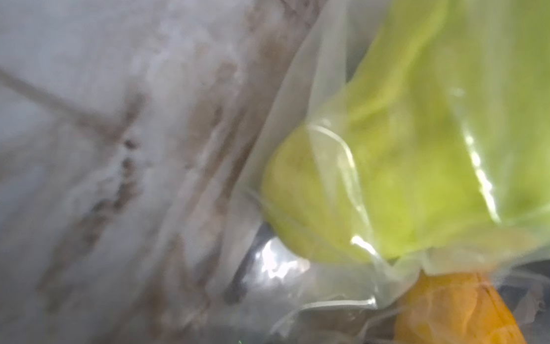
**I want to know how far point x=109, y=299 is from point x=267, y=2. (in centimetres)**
Approx. 7.6 centimeters

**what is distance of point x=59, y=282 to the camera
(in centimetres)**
Approx. 7.1 centimeters

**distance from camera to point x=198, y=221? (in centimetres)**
Approx. 8.4 centimeters

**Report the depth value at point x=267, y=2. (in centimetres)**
Approx. 9.1 centimeters

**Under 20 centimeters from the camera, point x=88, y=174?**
Yes

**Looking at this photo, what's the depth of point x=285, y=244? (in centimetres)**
Approx. 9.0 centimeters

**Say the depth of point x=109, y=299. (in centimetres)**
Approx. 7.6 centimeters

